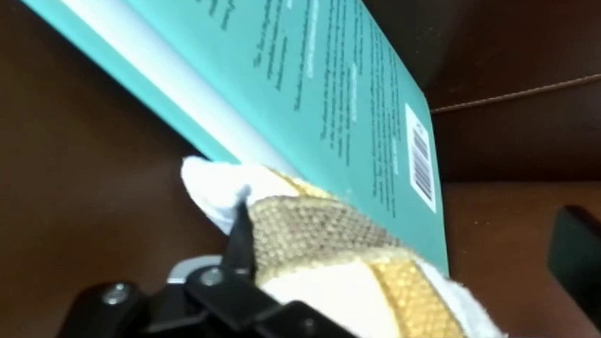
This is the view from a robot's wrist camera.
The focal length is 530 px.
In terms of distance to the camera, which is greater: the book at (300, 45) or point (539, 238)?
point (539, 238)
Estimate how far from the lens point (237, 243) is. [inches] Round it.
5
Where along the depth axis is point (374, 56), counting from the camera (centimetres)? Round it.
28
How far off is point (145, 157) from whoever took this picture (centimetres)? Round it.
17
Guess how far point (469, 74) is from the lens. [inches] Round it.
13
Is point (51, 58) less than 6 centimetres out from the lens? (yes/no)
No
